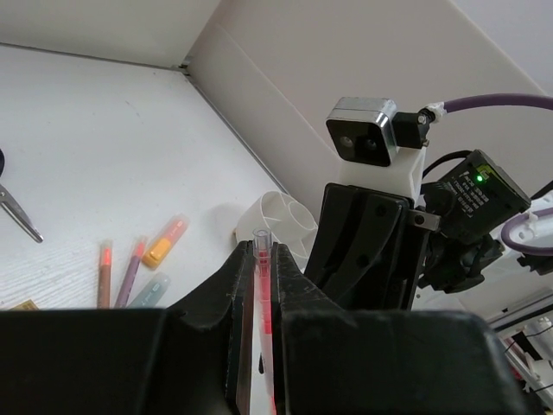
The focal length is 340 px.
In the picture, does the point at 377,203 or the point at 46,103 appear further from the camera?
the point at 46,103

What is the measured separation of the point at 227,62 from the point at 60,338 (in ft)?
3.178

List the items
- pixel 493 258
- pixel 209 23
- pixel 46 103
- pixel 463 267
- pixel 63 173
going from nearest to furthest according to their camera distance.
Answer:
pixel 463 267
pixel 493 258
pixel 63 173
pixel 46 103
pixel 209 23

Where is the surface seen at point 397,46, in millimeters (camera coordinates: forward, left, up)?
(722, -256, 358)

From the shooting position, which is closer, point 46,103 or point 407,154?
point 407,154

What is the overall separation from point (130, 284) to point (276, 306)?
0.396 m

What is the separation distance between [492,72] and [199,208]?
632 mm

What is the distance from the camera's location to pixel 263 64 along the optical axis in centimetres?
86.1

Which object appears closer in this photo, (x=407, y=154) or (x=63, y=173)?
(x=407, y=154)

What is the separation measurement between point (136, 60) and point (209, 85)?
0.213 metres

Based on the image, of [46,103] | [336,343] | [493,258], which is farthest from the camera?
[46,103]

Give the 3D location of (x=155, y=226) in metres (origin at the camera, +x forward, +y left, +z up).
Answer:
(0.515, 0.188, -0.021)

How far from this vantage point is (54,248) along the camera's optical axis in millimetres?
391

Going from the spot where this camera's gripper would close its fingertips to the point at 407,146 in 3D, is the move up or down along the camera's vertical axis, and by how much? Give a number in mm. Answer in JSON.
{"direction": "up", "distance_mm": 59}

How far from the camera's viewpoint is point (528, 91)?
649mm

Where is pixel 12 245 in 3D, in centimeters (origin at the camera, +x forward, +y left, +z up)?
(36.4, 29.0, -3.6)

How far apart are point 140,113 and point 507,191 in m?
0.634

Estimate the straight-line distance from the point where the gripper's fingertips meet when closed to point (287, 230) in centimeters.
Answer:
43.2

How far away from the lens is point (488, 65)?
2.180 feet

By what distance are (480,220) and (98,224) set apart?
0.440 meters

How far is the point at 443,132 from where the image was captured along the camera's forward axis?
0.730 m

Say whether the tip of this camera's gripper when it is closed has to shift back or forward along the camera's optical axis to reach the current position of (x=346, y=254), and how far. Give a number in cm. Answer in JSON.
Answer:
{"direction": "forward", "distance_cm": 6.0}

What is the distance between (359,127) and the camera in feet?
0.687

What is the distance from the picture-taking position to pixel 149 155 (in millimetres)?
604

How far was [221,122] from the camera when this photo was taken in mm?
868

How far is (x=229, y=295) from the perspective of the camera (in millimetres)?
87

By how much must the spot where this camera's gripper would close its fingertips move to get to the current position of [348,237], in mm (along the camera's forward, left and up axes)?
(72, -51, 0)
